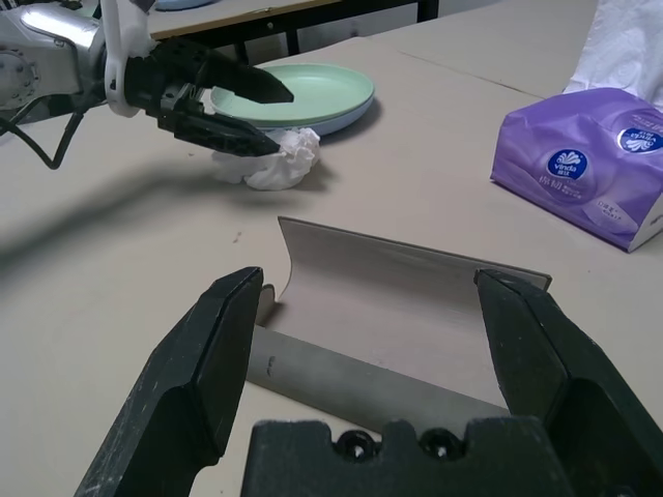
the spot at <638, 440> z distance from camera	6.4 cm
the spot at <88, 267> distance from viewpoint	30.4 cm
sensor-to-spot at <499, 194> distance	33.9 cm
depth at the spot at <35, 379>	23.0 cm
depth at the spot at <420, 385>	18.5 cm
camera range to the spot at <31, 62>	27.3 cm
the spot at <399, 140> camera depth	42.6 cm
